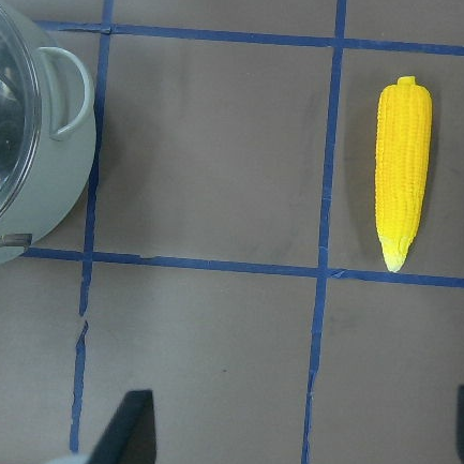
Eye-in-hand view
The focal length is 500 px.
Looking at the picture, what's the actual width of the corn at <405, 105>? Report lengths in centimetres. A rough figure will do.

5 cm

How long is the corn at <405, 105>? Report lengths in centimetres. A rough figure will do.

19 cm

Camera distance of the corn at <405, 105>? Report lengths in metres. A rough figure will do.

0.47 m

